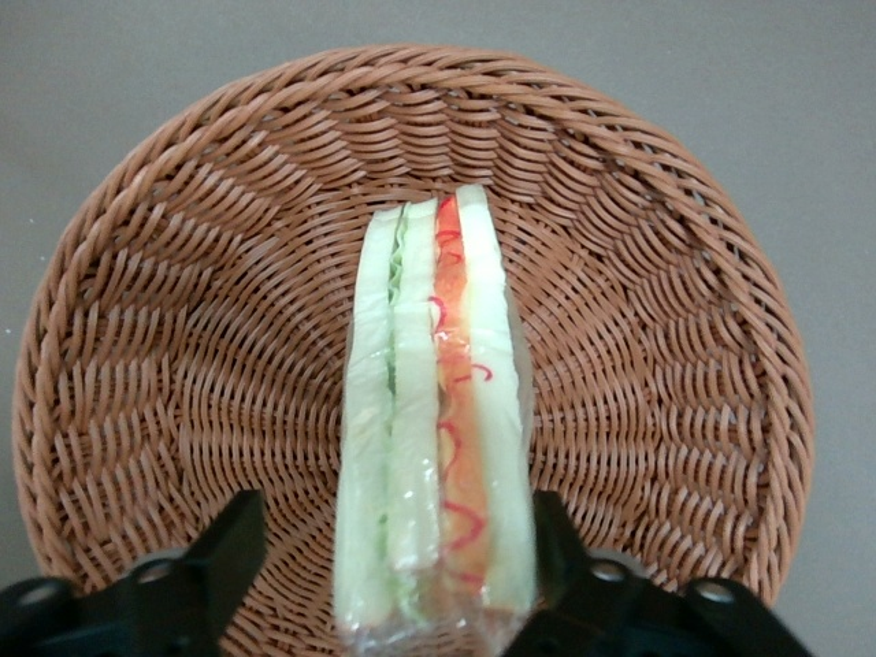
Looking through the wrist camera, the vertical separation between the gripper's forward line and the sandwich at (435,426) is 3.3cm up.
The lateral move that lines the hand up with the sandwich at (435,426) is 1.1cm right.
